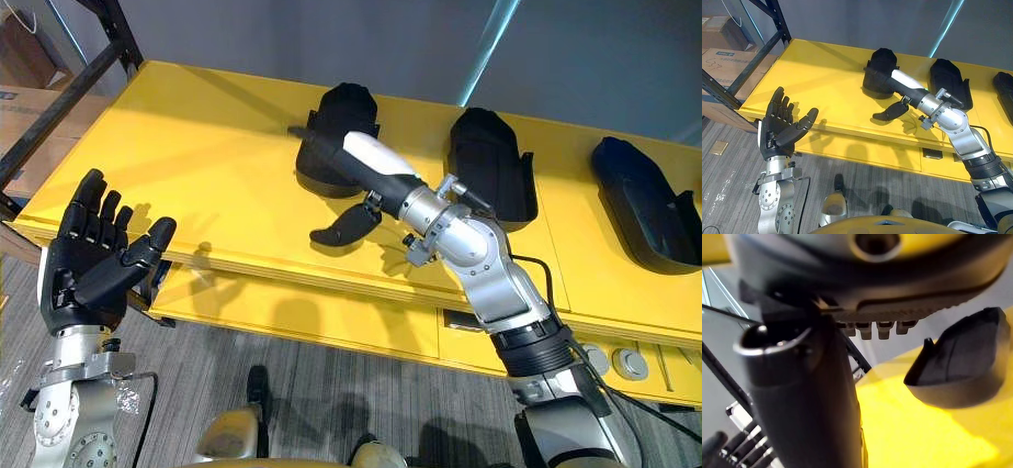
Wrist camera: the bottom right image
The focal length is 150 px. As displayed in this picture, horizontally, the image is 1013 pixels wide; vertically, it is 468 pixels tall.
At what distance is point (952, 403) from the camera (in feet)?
0.540

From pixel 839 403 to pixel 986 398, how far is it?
16.6 cm

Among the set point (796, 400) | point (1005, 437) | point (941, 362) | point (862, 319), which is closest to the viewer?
point (796, 400)

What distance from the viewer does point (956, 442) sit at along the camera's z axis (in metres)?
0.134

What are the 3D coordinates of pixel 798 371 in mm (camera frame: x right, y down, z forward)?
(-20, 6, 47)

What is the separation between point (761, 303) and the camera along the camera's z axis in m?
0.055

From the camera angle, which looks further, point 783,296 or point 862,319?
point 862,319

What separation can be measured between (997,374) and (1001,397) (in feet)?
0.079

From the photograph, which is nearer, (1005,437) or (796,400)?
(796,400)

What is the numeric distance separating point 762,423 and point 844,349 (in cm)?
4.2

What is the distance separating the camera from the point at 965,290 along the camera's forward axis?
0.058 metres

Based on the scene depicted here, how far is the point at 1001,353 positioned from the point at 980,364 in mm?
31

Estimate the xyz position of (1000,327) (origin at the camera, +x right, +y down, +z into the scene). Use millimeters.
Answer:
(207, -39, 218)

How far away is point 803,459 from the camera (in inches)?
2.31

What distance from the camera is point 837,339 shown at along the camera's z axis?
0.064 m

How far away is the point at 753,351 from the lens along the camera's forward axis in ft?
0.146

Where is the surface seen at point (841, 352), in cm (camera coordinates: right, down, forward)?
(-0.9, -0.1, 6.6)

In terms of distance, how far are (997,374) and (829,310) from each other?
187 millimetres

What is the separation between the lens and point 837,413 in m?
0.060

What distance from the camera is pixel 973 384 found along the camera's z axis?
0.502ft

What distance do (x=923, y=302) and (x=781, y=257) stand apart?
5.4 centimetres

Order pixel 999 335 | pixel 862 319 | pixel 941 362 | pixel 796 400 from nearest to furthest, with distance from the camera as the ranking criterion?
pixel 796 400 → pixel 862 319 → pixel 999 335 → pixel 941 362

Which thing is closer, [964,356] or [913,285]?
[913,285]
